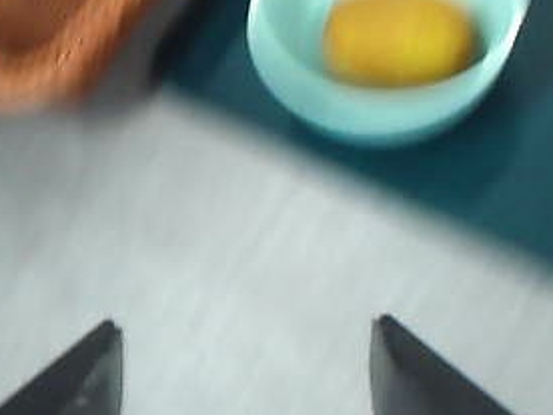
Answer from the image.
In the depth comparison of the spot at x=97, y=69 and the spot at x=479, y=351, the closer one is the spot at x=479, y=351.
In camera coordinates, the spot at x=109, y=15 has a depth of 42 cm.
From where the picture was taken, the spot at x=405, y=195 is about 42 cm away.
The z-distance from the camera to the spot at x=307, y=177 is 43 cm.
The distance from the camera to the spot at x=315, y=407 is 39 cm.
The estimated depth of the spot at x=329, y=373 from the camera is 39 cm.
